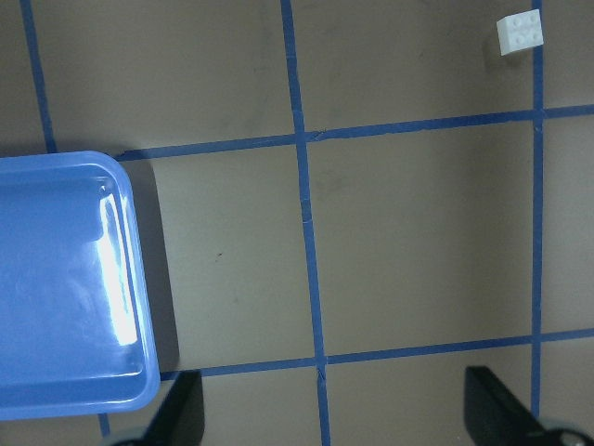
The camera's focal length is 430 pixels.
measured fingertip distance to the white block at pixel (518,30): 15.1 in
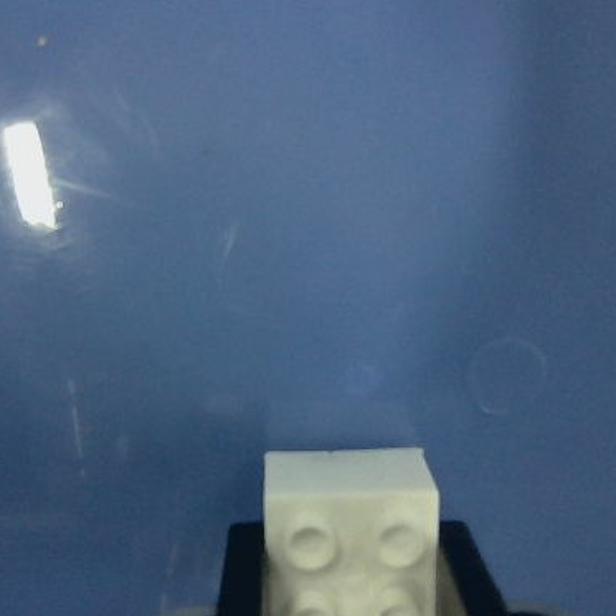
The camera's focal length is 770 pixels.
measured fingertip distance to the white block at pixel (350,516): 1.0 in
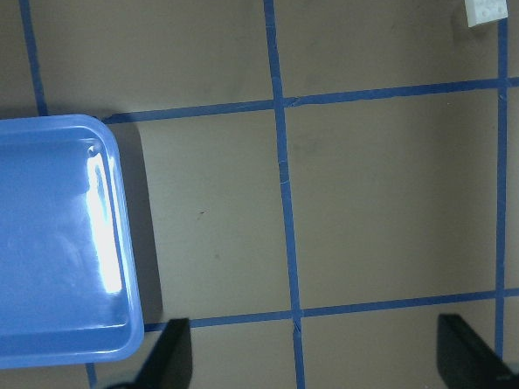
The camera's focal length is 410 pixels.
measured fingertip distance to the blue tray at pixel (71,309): 15.8 in
